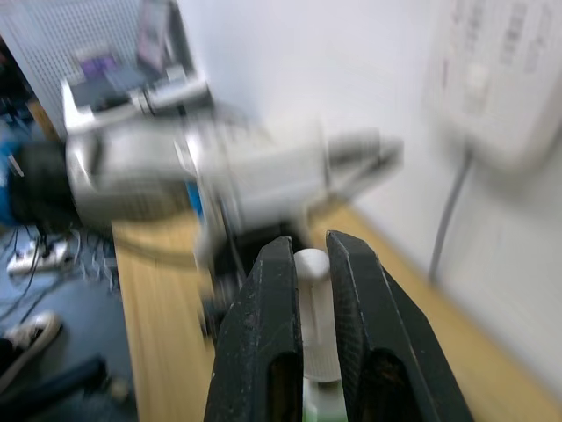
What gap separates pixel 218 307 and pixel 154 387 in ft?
0.648

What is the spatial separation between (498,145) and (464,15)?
0.079 meters

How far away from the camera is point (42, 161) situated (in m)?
0.209

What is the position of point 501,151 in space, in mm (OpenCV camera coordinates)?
(134, -35, 207)

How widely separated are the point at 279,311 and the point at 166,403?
271mm

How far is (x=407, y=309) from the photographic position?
0.068 meters

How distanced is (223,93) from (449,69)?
684mm

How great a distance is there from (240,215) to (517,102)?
6.44 inches

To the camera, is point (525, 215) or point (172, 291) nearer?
point (525, 215)

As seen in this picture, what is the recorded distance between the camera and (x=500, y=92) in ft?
0.633

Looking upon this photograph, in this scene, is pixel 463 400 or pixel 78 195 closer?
pixel 463 400

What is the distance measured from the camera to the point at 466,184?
27.2 centimetres

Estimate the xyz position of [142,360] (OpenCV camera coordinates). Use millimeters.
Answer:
(-126, 138, 310)

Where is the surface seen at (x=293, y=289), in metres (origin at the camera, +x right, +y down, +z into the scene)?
(0.003, 0.017, 0.071)

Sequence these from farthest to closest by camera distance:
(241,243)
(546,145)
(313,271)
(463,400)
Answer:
(546,145) → (241,243) → (313,271) → (463,400)

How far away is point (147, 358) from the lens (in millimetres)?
310

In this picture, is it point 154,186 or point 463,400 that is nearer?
point 463,400

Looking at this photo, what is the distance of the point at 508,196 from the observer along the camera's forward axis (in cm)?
24.2

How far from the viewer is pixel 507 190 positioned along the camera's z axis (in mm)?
241

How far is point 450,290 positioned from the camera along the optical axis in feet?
1.102

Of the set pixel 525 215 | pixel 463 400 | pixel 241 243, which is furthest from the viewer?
pixel 525 215

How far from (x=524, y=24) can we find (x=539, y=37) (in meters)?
0.010

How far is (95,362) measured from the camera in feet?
2.862
